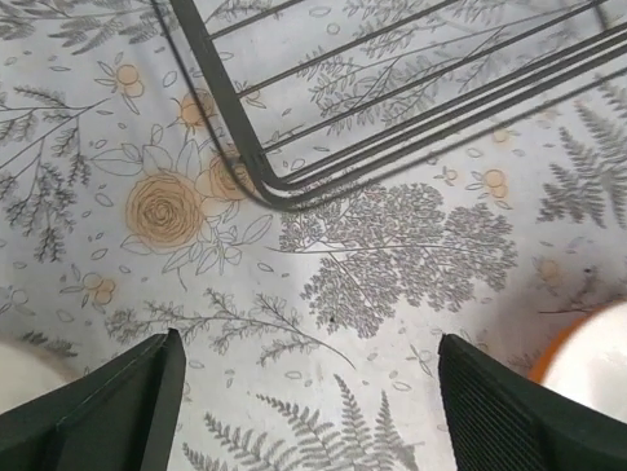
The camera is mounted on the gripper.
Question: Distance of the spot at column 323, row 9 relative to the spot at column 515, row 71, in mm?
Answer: The distance from the spot at column 515, row 71 to the spot at column 323, row 9 is 110 millimeters.

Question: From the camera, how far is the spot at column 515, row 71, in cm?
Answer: Looking through the camera, the spot at column 515, row 71 is about 31.2 centimeters away.

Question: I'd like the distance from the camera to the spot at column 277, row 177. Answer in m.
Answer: The spot at column 277, row 177 lies at roughly 0.296 meters from the camera.

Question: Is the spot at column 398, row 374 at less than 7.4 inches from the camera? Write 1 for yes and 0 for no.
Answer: 0

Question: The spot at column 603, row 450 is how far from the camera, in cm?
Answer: Seen from the camera, the spot at column 603, row 450 lies at a depth of 6.8 centimeters.

